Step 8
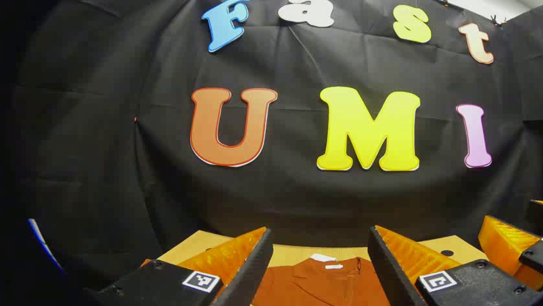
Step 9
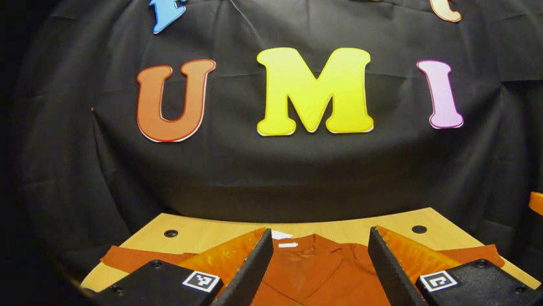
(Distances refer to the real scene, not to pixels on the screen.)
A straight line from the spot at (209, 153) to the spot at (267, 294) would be 49.3 centimetres long.
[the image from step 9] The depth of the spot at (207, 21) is 58.9 centimetres.
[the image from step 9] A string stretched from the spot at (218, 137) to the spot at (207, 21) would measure 48.2 centimetres.
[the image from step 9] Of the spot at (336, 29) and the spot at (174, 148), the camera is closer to the spot at (336, 29).
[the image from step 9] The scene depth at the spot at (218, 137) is 64.9 centimetres.
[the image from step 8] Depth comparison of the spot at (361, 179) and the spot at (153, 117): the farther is the spot at (153, 117).
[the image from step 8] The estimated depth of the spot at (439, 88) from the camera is 55.9 centimetres.
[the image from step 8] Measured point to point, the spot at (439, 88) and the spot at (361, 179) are 51.3 centimetres apart.
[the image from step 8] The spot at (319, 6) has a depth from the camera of 64.2 centimetres.
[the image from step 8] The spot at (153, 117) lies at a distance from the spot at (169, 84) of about 16.0 centimetres.
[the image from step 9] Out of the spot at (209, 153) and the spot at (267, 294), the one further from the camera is the spot at (209, 153).
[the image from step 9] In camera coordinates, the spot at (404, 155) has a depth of 59.5 centimetres.
